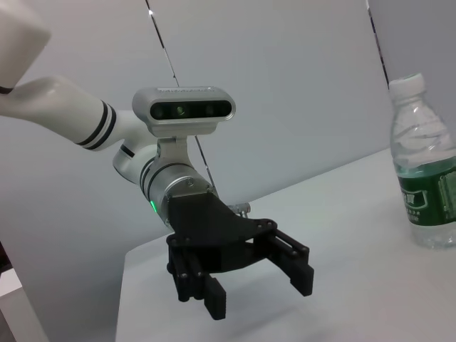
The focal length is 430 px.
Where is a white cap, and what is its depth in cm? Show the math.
Pixel: (407, 87)
Edges: (404, 78), (409, 97)
Size in the image = sqrt((409 - 404)^2 + (97 - 78)^2) = 20 px
Real size ≈ 1.9 cm
Distance from the camera = focal length * real size / size in the image = 430 * 1.9 / 20 = 40.9 cm
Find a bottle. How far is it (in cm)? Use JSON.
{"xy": [423, 151], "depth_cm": 42.2}
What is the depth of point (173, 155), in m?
0.440
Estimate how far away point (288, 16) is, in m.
0.819
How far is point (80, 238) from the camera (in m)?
0.805
